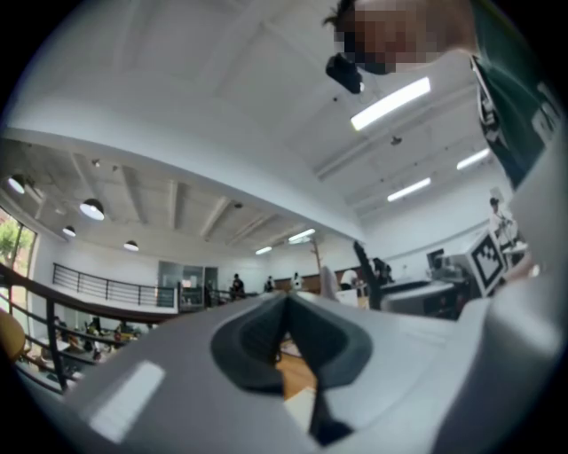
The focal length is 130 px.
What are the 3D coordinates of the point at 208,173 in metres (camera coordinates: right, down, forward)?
(-0.733, -0.509, 1.117)

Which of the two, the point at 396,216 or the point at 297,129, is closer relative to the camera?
the point at 297,129

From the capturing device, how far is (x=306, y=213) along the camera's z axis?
2074mm

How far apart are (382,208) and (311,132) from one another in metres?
3.968

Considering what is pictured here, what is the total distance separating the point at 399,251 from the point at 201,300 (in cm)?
857.3

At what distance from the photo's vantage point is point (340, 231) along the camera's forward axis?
284.1 centimetres

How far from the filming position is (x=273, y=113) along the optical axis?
1.852m

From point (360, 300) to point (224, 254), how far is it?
6.176 metres

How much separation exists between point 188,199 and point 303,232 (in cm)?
413.2

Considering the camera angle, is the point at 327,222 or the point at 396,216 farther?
the point at 396,216

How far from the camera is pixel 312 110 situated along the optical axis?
1.827 metres

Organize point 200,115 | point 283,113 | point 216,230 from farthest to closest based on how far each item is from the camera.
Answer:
point 216,230, point 283,113, point 200,115

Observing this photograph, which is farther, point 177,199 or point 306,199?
point 177,199

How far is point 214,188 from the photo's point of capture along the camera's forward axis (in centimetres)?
123.7

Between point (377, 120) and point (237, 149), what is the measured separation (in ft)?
8.605

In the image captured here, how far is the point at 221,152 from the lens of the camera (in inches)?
51.31

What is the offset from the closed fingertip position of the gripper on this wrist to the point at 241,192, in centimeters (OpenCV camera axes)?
(-47.4, -41.8, 125.9)

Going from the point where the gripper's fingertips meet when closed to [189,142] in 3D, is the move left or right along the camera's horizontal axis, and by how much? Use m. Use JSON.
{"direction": "left", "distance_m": 0.981}

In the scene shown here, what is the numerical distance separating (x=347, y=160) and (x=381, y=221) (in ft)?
9.725

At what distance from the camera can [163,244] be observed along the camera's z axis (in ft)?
15.119

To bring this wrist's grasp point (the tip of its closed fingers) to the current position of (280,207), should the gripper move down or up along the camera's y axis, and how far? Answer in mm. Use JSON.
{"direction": "up", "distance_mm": 309}

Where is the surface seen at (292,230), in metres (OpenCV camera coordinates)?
(0.291, 0.135, 5.499)

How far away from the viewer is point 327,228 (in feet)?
8.370

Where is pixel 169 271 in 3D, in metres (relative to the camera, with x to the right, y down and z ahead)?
(-5.189, 2.028, 4.747)

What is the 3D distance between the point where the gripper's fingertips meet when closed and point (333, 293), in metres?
1.376

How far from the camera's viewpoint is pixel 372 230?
4442 mm

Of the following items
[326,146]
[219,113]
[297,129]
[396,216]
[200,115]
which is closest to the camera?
[200,115]
